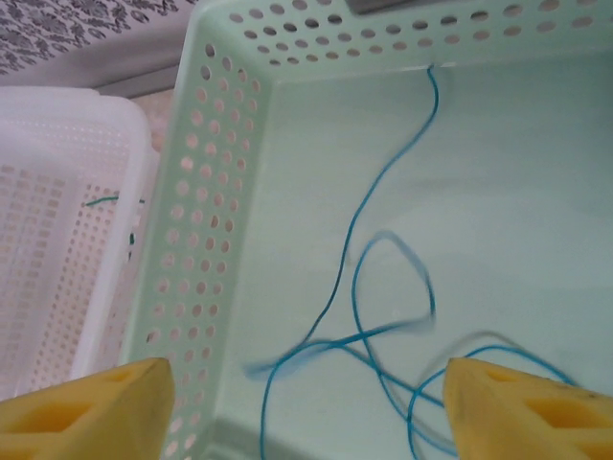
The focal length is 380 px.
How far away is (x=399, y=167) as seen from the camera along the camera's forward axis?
232mm

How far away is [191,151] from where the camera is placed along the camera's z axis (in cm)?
22.6

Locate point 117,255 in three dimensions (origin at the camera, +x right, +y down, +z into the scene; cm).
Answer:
(-9.5, 1.1, 18.8)

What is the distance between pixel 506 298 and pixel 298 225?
133 mm

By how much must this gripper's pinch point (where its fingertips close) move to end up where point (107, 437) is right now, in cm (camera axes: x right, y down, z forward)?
(-3.6, 0.1, -2.7)

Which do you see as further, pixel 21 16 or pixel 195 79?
pixel 21 16

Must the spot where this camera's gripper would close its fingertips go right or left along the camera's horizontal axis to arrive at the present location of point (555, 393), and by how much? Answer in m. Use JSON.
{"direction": "right", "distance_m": 0.047}

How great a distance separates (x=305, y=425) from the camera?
0.236m

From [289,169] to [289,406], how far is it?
0.526 feet

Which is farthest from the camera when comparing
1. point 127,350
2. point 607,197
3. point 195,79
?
point 195,79

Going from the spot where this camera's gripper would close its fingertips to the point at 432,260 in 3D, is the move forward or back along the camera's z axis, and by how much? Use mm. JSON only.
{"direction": "forward", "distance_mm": 122}

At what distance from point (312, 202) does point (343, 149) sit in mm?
41

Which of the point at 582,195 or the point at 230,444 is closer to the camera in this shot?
the point at 582,195

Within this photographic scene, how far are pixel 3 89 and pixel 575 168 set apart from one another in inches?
14.75

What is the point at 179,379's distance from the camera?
0.239 metres

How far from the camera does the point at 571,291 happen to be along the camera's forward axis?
0.598 ft

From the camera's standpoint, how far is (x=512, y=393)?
71mm

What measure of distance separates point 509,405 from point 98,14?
0.401 m

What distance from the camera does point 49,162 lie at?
360 millimetres

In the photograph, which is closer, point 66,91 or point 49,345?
point 66,91

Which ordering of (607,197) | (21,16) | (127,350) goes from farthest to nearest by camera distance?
(21,16) → (127,350) → (607,197)

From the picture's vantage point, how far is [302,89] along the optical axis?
0.896 feet

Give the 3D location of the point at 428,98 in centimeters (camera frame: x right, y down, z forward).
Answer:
(7.5, -8.3, 23.0)

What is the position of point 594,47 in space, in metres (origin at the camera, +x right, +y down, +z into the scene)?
(0.146, -0.095, 0.190)

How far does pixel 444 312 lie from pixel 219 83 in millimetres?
196

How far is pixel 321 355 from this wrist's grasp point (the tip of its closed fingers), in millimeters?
151

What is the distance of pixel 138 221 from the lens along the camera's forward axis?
0.644ft
